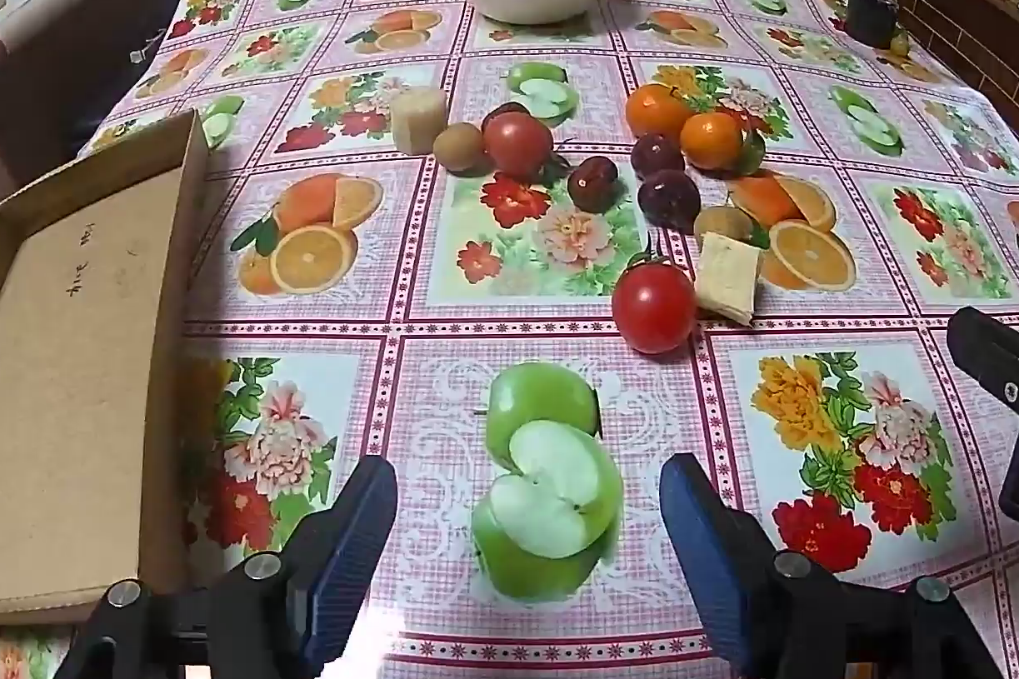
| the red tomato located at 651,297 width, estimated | 3.1cm |
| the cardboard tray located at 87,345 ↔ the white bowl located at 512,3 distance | 36.4cm |
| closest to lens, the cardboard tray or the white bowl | the cardboard tray |
